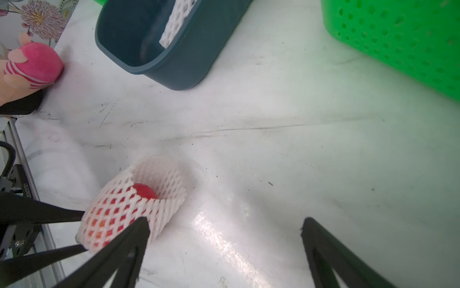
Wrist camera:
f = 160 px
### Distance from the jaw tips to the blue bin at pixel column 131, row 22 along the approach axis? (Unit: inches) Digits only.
8.4

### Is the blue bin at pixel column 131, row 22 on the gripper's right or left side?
left

